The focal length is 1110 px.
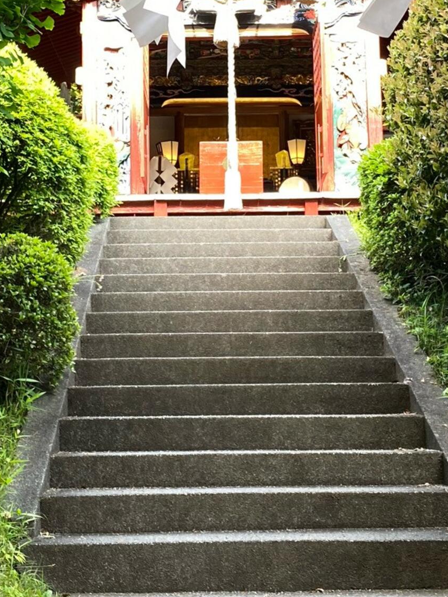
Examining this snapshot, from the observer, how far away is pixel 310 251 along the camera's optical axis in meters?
10.3

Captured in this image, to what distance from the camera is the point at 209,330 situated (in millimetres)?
8212

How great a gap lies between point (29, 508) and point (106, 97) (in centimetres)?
810

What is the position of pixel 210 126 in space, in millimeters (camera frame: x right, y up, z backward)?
(-237, 2948, -18881)

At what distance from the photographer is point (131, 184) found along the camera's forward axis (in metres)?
13.0

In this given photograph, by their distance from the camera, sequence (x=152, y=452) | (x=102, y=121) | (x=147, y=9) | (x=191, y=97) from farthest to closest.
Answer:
(x=191, y=97) > (x=102, y=121) > (x=152, y=452) > (x=147, y=9)

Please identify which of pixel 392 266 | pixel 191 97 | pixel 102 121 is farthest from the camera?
pixel 191 97

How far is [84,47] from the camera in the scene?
13.2 meters

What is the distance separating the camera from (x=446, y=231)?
25.7 ft

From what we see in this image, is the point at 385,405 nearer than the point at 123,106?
Yes

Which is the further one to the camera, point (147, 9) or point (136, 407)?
point (136, 407)

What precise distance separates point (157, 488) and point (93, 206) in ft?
17.3

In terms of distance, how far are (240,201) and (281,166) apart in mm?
6235

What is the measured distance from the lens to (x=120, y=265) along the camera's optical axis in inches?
387

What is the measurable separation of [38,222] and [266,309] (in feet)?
5.99

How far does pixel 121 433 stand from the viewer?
6.61 metres

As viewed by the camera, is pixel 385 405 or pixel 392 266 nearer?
pixel 385 405

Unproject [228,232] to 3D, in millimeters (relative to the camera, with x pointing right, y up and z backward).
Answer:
(46, 657, -10993)

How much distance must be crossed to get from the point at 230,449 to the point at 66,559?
4.52 ft

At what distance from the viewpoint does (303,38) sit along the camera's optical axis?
15.3 meters

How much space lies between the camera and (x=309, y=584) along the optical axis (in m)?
5.55

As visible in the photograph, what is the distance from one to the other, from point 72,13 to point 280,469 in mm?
9532

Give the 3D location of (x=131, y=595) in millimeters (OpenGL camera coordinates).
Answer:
(-434, -1375, -5456)
